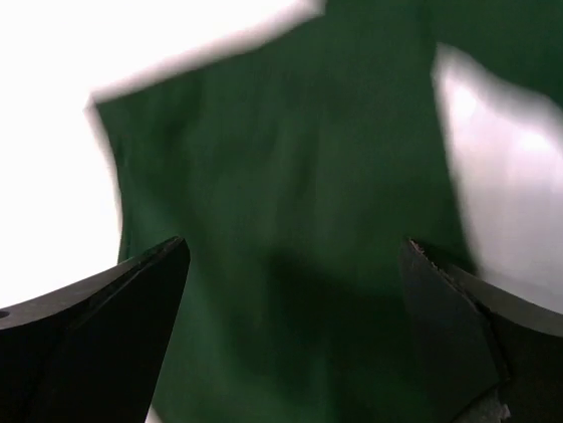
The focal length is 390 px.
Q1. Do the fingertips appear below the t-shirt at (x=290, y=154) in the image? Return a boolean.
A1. true

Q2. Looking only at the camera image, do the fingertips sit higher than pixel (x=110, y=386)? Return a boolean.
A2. true

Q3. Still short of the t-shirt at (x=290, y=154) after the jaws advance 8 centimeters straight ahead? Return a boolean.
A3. false

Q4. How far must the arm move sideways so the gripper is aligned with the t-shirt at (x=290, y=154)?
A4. 0.3 centimeters left

